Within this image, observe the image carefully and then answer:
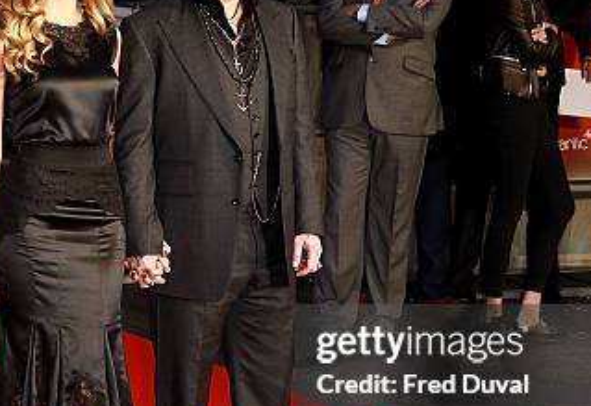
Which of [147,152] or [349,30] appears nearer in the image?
[147,152]

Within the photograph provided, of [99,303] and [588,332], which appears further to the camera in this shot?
[588,332]

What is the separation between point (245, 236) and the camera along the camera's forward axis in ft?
16.1

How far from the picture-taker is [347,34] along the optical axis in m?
7.48

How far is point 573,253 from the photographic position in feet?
30.7

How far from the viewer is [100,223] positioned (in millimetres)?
4670

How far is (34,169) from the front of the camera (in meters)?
4.61

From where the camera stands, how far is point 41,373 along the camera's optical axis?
4.60 metres

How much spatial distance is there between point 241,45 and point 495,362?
2950 mm

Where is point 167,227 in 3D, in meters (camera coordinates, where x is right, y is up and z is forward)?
(-0.35, -0.07, 4.88)

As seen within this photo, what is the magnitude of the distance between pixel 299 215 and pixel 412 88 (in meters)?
2.68

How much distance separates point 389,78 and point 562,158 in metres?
1.27

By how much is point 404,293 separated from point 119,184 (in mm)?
3536

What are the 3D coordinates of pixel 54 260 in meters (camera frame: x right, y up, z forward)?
(-0.62, -0.15, 4.59)

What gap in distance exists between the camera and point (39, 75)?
4.55 meters

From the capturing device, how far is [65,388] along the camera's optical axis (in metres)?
4.60

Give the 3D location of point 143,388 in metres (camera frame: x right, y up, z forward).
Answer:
(-0.58, -0.71, 6.90)

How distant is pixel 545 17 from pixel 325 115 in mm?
1015

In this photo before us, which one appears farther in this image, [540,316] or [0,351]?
[540,316]

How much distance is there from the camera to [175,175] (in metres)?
4.88

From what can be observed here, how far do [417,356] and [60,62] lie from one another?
131 inches
